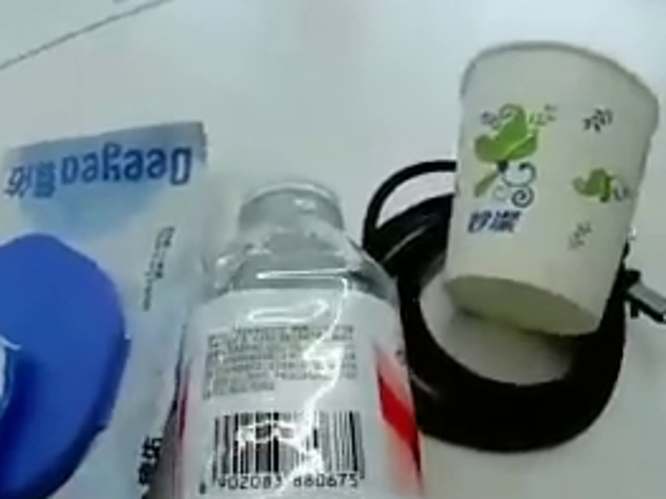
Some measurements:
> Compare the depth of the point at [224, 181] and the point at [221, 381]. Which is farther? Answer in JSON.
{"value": "point at [224, 181]"}
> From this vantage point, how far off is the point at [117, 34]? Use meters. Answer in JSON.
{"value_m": 0.350}
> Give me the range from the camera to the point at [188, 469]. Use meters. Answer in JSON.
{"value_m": 0.096}
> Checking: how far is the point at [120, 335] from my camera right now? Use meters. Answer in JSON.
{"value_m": 0.159}
